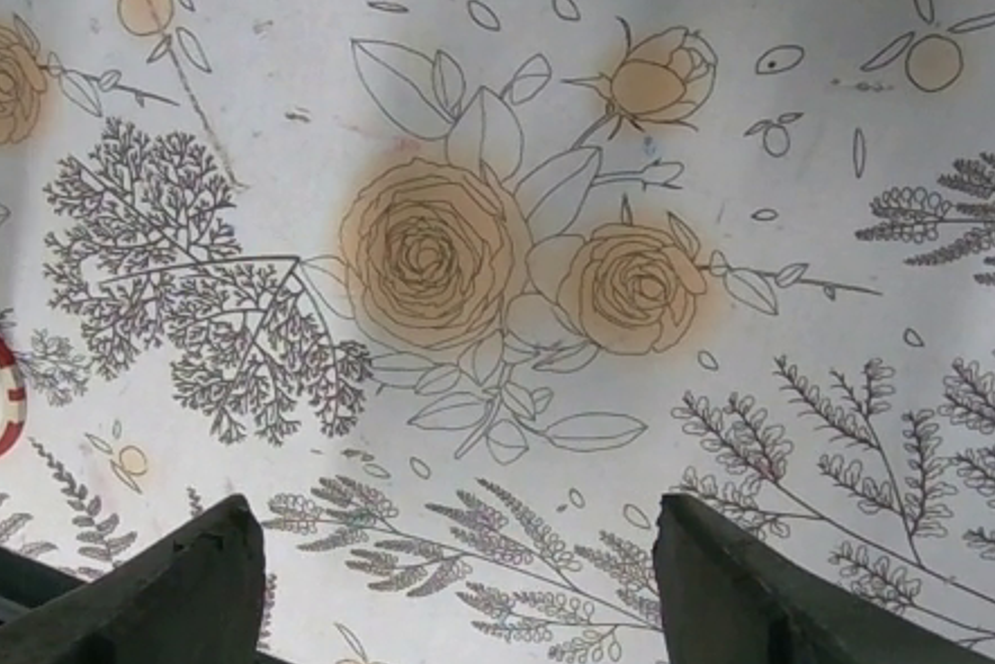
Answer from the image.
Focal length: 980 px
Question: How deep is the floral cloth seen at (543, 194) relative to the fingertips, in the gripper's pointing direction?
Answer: about 7.1 cm

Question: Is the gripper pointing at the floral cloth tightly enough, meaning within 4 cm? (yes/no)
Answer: yes

